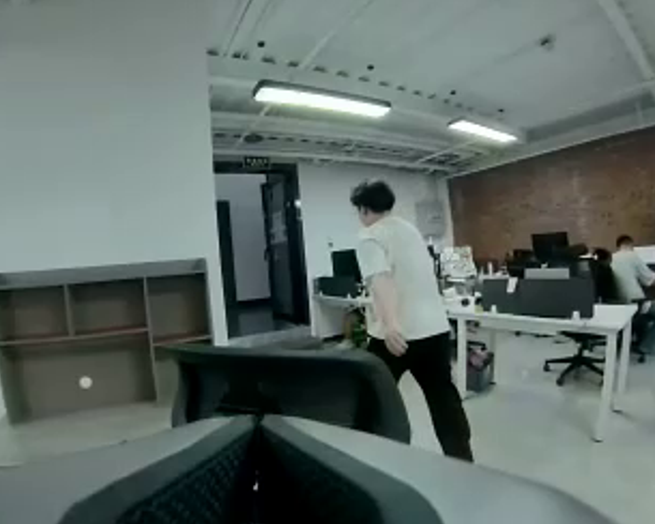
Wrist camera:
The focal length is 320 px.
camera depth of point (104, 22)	46.0in
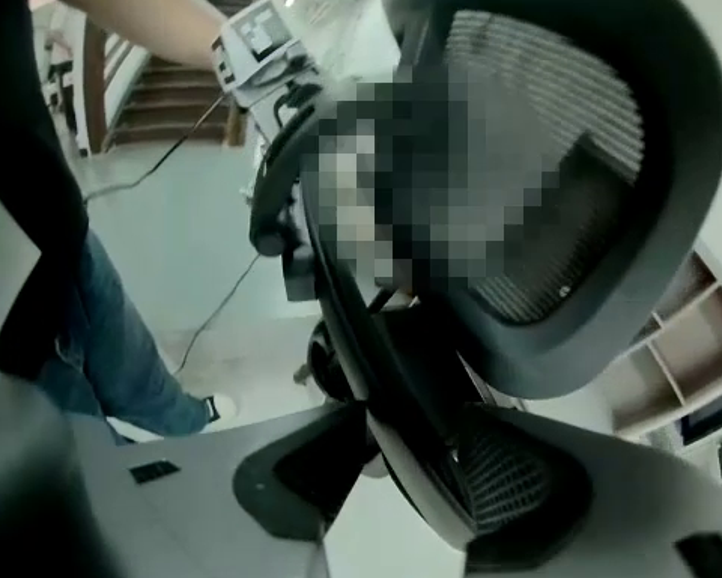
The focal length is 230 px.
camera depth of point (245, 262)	42.5in
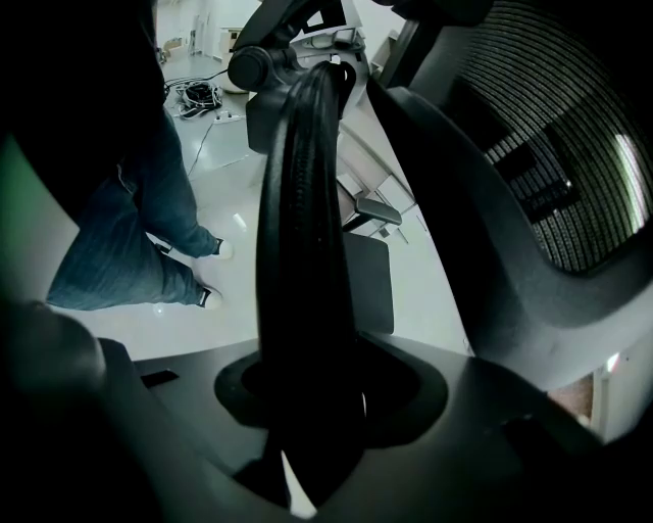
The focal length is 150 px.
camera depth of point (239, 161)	34.8in
